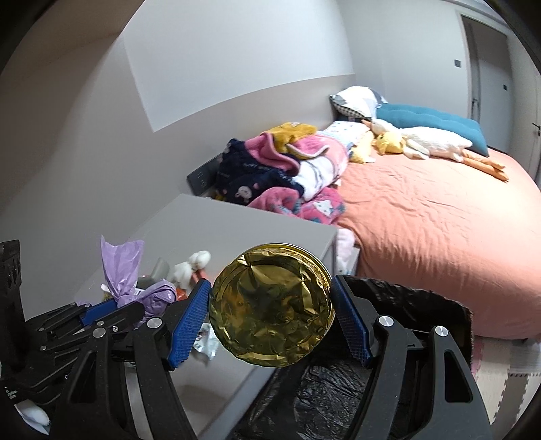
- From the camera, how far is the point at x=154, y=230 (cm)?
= 48.8
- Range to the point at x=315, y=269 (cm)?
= 10.3
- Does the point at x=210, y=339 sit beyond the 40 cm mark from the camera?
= No.
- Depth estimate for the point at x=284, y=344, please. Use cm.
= 9.8
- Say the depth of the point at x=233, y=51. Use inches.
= 23.0
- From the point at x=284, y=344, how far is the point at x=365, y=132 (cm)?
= 152.8
